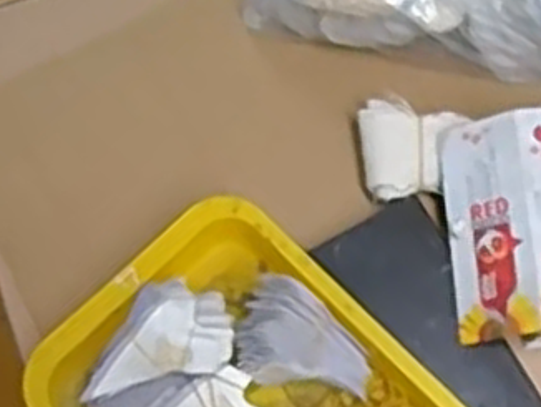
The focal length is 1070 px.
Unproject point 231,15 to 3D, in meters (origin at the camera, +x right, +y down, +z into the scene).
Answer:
(-0.030, -0.147, 0.828)

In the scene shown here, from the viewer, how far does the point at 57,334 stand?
2.301 ft

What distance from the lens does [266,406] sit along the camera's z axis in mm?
726

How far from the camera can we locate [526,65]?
80.6 cm

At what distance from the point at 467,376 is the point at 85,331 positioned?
256 mm

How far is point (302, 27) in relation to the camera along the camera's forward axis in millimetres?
801

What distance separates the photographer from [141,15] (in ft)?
2.75

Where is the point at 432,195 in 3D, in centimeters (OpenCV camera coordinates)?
(11.7, -0.6, 77.3)

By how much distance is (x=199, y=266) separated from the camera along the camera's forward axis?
2.446ft

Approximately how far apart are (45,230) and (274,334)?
210 millimetres

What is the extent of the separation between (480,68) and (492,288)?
7.15 inches

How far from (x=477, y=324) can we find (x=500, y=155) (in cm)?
11.7

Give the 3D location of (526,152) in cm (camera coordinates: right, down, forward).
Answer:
(17.6, -3.5, 73.2)

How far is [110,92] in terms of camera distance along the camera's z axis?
820 millimetres

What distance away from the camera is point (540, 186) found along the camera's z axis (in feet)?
2.37

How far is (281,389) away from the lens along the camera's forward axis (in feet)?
2.39

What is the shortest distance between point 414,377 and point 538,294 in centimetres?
9.9
